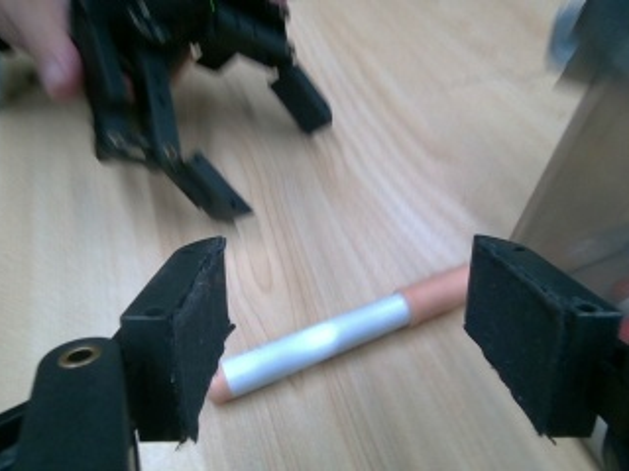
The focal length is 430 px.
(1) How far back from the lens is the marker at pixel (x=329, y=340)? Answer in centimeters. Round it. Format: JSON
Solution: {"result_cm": 17}
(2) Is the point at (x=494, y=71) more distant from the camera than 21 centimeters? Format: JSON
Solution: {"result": true}
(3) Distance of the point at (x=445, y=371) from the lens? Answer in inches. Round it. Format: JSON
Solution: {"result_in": 7}
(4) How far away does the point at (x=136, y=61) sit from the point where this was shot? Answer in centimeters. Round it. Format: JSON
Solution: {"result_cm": 19}
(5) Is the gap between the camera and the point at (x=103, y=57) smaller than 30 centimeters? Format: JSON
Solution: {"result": true}
